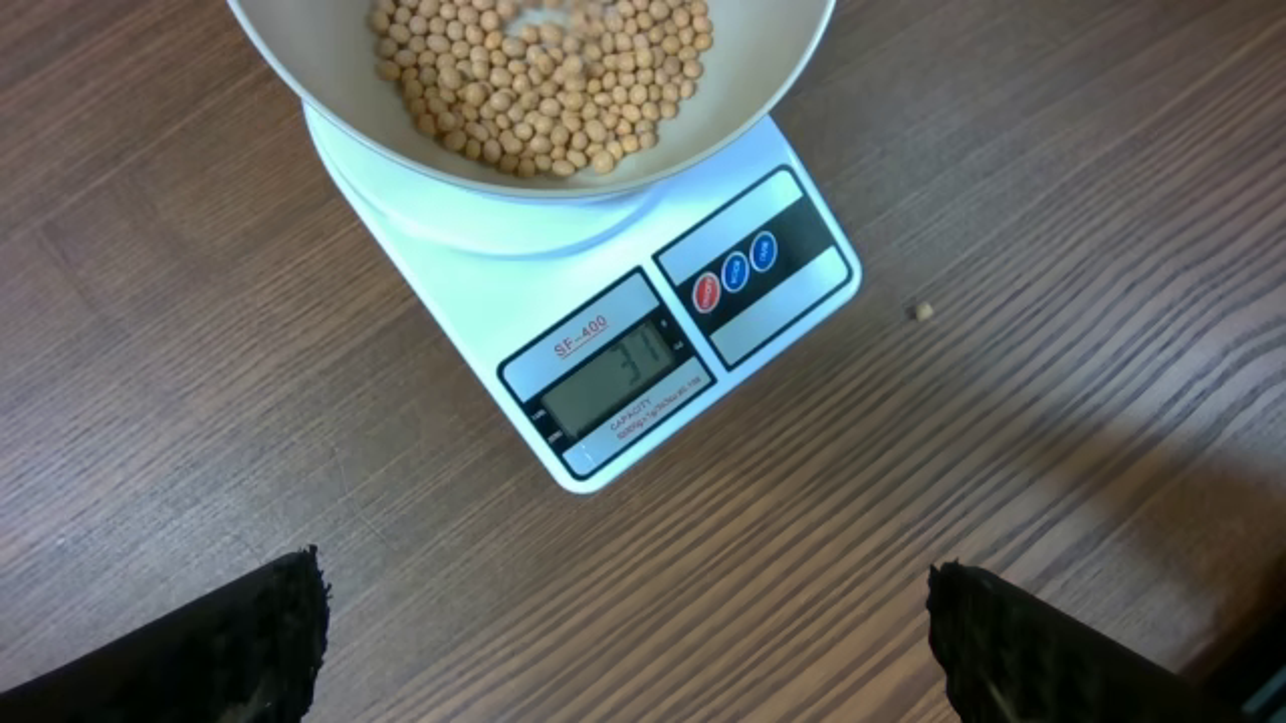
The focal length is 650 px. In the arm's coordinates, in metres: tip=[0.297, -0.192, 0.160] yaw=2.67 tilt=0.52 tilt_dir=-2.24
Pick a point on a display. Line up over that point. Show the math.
Display: at (635, 360)
Going straight down, the gripper lands at: (594, 470)
Offset right in the image ≈ 0.014 m
Offset up in the image ≈ 0.042 m
Image right, in the arm's axes = (cos(yaw), sin(yaw)) = (cos(2.67), sin(2.67)) = (-0.891, 0.454)
Image up, in the arm's axes = (-sin(yaw), cos(yaw)) = (-0.454, -0.891)
Move = offset right × image right + offset up × image up = 0.014 × (-0.891, 0.454) + 0.042 × (-0.454, -0.891) = (-0.032, -0.031) m
New position = tip + move = (0.297, -0.192) + (-0.032, -0.031) = (0.265, -0.223) m
Distance to move = √((-0.032)² + (-0.031)²) = 0.045 m
Already lined up (within 0.02 m)? 0.045 ≥ 0.02, so no
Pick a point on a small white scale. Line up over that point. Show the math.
Small white scale: at (676, 278)
Going straight down, the gripper lands at: (594, 470)
Offset right in the image ≈ 0.029 m
Offset up in the image ≈ 0.074 m
Image right, in the arm's axes = (cos(yaw), sin(yaw)) = (cos(2.67), sin(2.67)) = (-0.891, 0.454)
Image up, in the arm's axes = (-sin(yaw), cos(yaw)) = (-0.454, -0.891)
Move = offset right × image right + offset up × image up = 0.029 × (-0.891, 0.454) + 0.074 × (-0.454, -0.891) = (-0.059, -0.053) m
New position = tip + move = (0.297, -0.192) + (-0.059, -0.053) = (0.238, -0.245) m
Distance to move = √((-0.059)² + (-0.053)²) = 0.079 m
Already lined up (within 0.02 m)? 0.079 ≥ 0.02, so no
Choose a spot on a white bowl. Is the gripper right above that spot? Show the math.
White bowl: at (310, 33)
Going straight down, the gripper lands at: (594, 470)
Offset right in the image ≈ -0.087 m
Offset up in the image ≈ 0.132 m
Image right, in the arm's axes = (cos(yaw), sin(yaw)) = (cos(2.67), sin(2.67)) = (-0.891, 0.454)
Image up, in the arm's axes = (-sin(yaw), cos(yaw)) = (-0.454, -0.891)
Move = offset right × image right + offset up × image up = -0.087 × (-0.891, 0.454) + 0.132 × (-0.454, -0.891) = (0.018, -0.157) m
New position = tip + move = (0.297, -0.192) + (0.018, -0.157) = (0.315, -0.349) m
Distance to move = √(0.018² + (-0.157)²) = 0.158 m
Lined up (within 0.02 m)? 0.158 ≥ 0.02, so no
